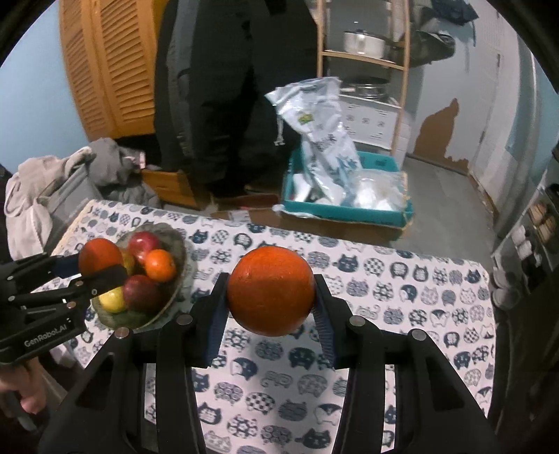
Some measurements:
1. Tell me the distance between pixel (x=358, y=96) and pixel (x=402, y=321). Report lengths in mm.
733 millimetres.
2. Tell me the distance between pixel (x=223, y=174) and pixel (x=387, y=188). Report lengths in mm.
485 millimetres.
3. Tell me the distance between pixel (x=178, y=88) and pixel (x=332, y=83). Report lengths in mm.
435 millimetres.
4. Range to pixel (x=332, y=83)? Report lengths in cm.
48.1 centimetres.
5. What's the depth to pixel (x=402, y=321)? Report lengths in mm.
297 millimetres.
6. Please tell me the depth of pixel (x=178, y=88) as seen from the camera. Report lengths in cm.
48.7 centimetres.
